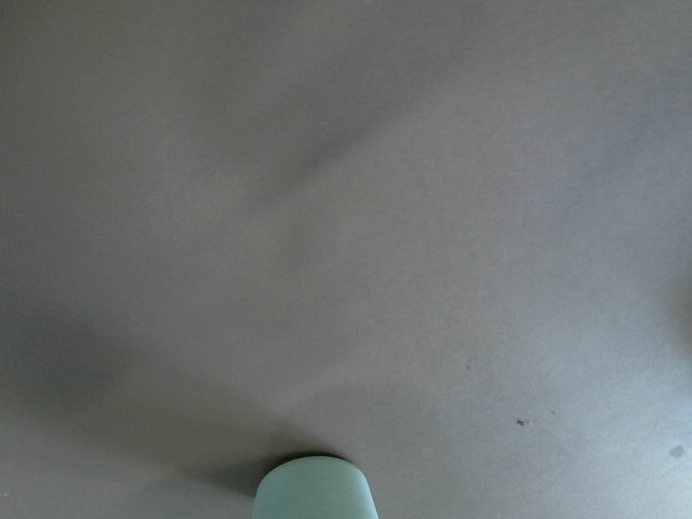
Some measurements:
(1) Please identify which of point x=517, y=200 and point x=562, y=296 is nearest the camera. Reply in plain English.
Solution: Point x=517, y=200 sits closer.
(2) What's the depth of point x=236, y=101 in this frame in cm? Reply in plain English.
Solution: Roughly 14.7 cm.
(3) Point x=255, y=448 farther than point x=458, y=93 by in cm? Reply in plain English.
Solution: Approximately 9.2 cm.
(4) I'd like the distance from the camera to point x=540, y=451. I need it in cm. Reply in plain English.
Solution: Roughly 27.6 cm.
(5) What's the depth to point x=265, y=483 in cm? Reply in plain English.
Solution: Estimated at 25.4 cm.
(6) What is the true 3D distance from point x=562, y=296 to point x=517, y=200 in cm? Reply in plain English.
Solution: It's about 5.6 cm.
